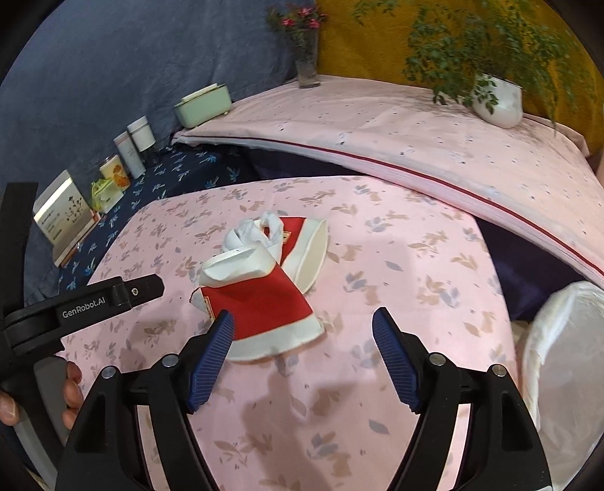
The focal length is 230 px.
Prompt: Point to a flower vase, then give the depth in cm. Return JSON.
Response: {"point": [308, 68], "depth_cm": 75.8}

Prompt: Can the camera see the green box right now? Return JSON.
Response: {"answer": true}

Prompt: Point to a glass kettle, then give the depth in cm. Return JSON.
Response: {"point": null, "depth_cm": null}

